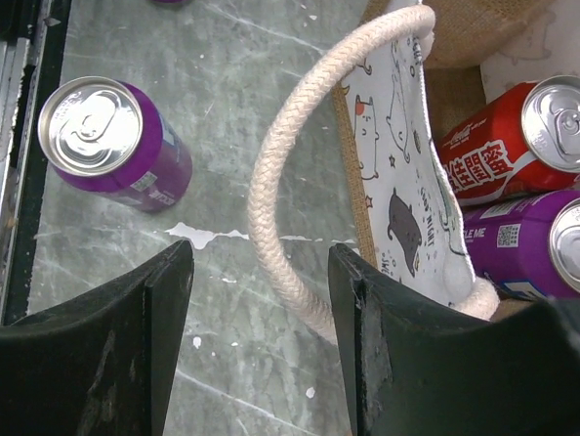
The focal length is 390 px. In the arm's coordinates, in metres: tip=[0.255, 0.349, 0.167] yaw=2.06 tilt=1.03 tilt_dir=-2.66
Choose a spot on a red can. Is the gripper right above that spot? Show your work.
Red can: at (502, 144)
Going straight down, the gripper lands at: (266, 246)
Gap right in the picture ≈ 0.130 m
Gap up in the picture ≈ 0.060 m
Picture right, in the arm's axes = (cos(yaw), sin(yaw)) = (cos(2.06), sin(2.06)) = (-0.470, 0.883)
Picture up, in the arm's axes = (-sin(yaw), cos(yaw)) = (-0.883, -0.470)
Move = gap right · picture right + gap up · picture up = 0.130 · (-0.470, 0.883) + 0.060 · (-0.883, -0.470) = (-0.114, 0.087) m
Target = tip + move = (0.255, 0.349) + (-0.114, 0.087) = (0.141, 0.436) m
Distance to move = √((-0.114)² + 0.087²) = 0.143 m
Lined up (within 0.02 m)? 0.143 ≥ 0.02, so no
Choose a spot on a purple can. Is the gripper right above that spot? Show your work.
Purple can: at (531, 240)
Going straight down, the gripper lands at: (266, 246)
Gap right in the picture ≈ 0.142 m
Gap up in the picture ≈ 0.006 m
Picture right, in the arm's axes = (cos(yaw), sin(yaw)) = (cos(2.06), sin(2.06)) = (-0.470, 0.883)
Picture up, in the arm's axes = (-sin(yaw), cos(yaw)) = (-0.883, -0.470)
Move = gap right · picture right + gap up · picture up = 0.142 · (-0.470, 0.883) + 0.006 · (-0.883, -0.470) = (-0.072, 0.123) m
Target = tip + move = (0.255, 0.349) + (-0.072, 0.123) = (0.183, 0.472) m
Distance to move = √((-0.072)² + 0.123²) = 0.143 m
Lined up (within 0.02 m)? 0.143 ≥ 0.02, so no
